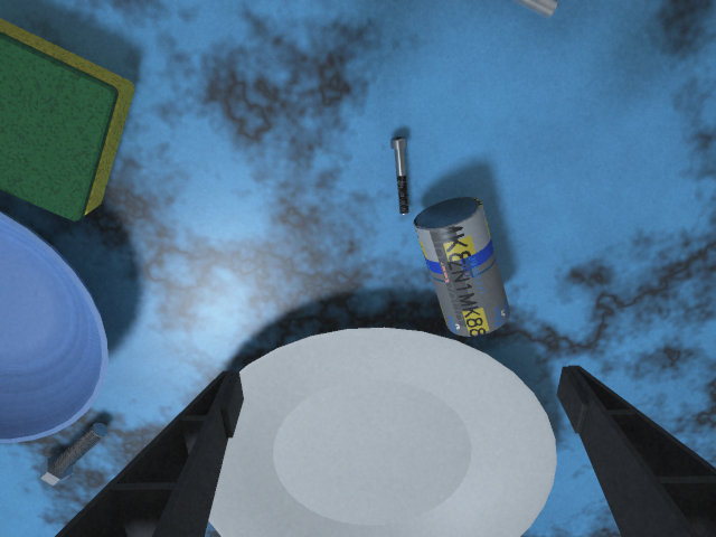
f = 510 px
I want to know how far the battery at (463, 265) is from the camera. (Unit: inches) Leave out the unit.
9.1

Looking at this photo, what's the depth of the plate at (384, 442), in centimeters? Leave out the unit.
31.8

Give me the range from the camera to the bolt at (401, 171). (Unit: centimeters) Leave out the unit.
24.0

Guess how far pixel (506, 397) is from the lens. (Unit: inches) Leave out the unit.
11.3

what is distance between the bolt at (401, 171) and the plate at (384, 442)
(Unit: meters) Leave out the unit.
0.174

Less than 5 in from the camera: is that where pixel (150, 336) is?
No.

